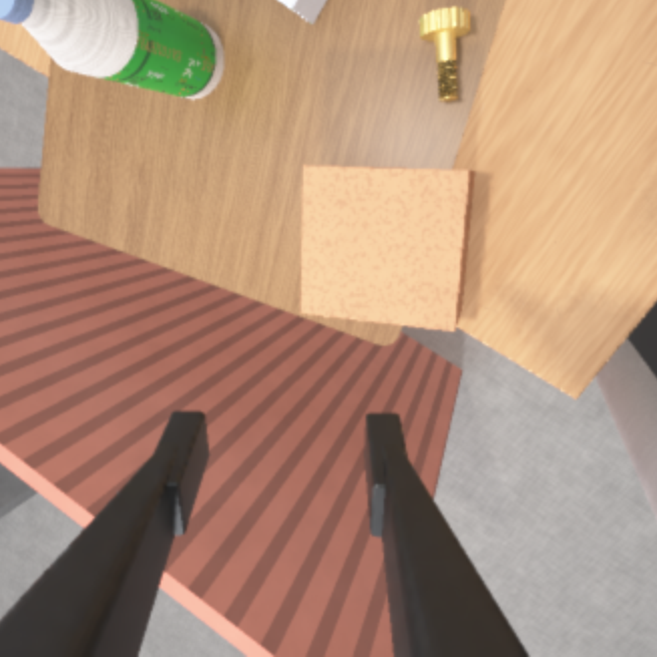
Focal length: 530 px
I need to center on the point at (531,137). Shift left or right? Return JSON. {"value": "right"}
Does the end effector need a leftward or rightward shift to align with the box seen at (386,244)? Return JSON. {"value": "right"}
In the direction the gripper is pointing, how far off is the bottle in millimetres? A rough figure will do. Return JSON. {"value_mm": 293}
